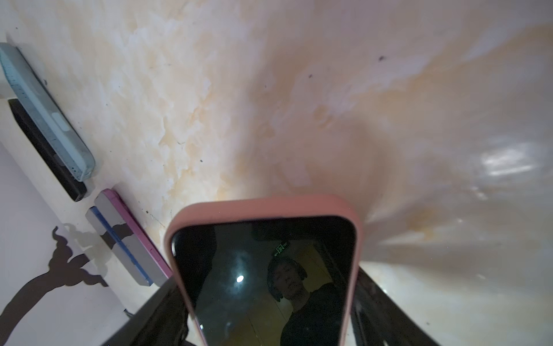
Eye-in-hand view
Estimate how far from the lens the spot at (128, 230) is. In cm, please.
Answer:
About 24.1 cm.
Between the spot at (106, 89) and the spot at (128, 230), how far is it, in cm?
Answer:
About 16.5 cm.
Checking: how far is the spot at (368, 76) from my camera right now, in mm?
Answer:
About 68 mm.
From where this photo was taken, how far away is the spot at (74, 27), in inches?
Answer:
About 5.7 in.
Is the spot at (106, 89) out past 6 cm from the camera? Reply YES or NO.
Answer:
YES.
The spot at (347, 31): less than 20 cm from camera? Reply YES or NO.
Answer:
YES.
